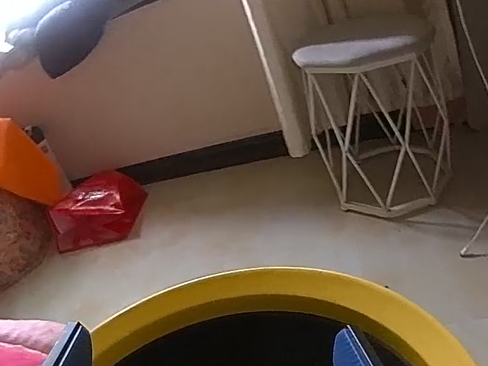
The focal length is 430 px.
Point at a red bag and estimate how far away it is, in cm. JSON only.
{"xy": [101, 210], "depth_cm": 144.4}
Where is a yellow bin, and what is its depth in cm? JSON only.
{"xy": [265, 299], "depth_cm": 25.5}
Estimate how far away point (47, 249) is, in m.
1.564
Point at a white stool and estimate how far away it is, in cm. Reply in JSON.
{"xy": [382, 64], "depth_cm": 78.6}
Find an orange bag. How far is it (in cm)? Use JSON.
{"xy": [3, 155], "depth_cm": 137.7}
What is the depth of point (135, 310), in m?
0.279
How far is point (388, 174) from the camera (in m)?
1.124
